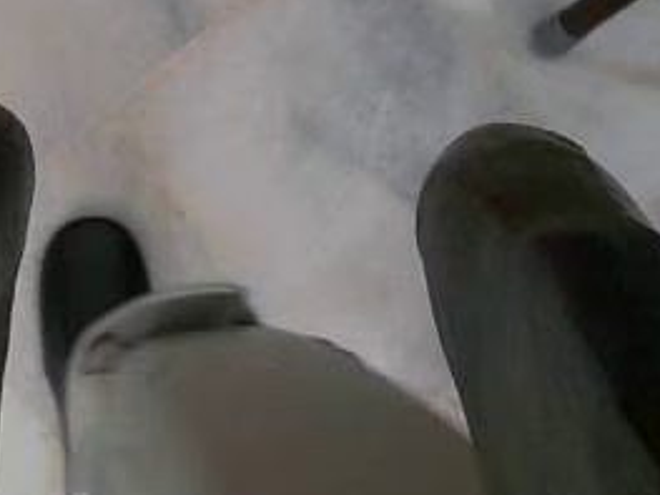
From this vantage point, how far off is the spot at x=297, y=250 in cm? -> 67.4 cm
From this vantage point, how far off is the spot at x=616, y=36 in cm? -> 71.7 cm
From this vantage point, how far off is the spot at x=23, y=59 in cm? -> 62.3 cm
